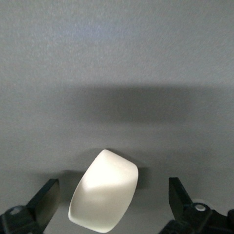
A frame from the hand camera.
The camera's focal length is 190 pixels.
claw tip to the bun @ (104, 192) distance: 3 centimetres
